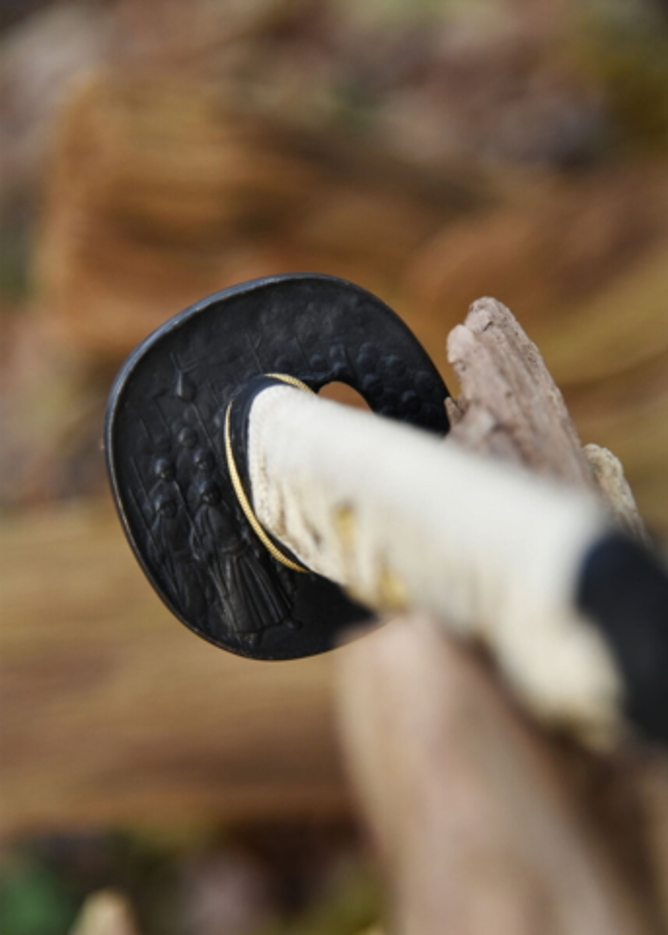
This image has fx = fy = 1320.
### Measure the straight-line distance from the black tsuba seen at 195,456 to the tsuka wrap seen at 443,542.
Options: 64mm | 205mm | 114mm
114mm

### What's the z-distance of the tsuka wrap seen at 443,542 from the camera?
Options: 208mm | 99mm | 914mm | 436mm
208mm

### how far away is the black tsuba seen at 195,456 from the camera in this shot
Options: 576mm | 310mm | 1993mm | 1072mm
310mm

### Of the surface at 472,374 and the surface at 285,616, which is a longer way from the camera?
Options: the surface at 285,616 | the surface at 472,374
the surface at 285,616

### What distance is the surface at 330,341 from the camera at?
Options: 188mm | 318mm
318mm

